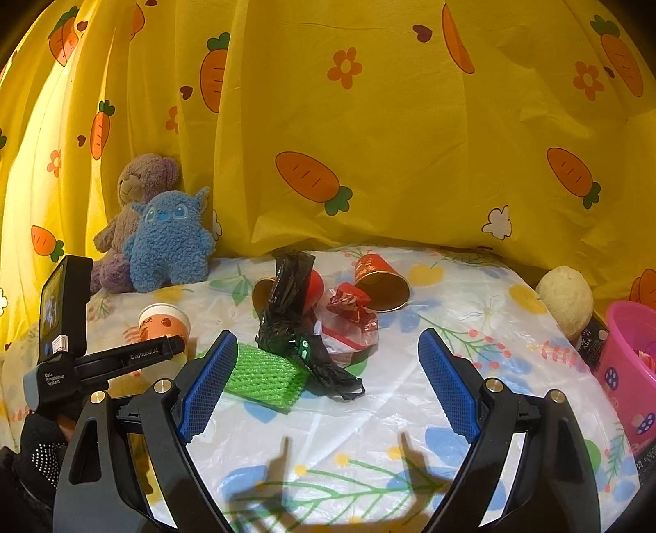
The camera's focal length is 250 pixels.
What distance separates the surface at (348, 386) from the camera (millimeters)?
Somewhere near 216 millimeters.

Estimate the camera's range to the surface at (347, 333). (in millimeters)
Estimated at 244 millimeters.

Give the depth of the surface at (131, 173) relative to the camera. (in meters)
Close to 0.457 meters.

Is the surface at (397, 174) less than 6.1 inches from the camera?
no

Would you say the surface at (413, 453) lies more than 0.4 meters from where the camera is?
no

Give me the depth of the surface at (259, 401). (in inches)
Roughly 8.5 inches.

